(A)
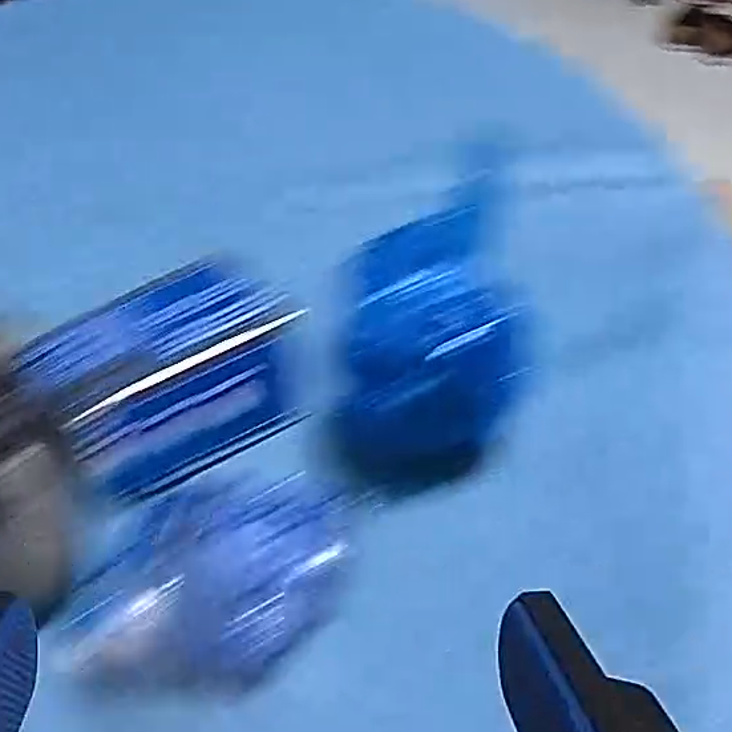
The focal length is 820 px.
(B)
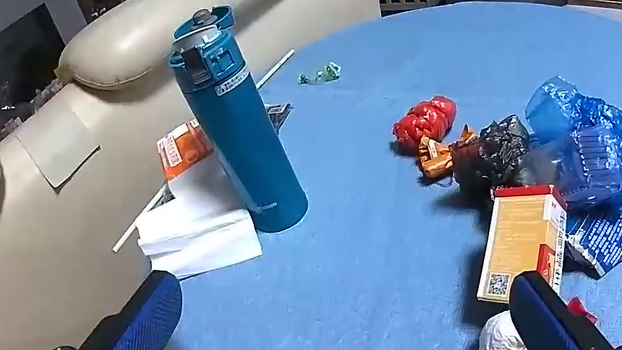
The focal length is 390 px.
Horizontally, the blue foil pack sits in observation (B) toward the right.
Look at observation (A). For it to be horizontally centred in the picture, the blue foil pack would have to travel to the right.
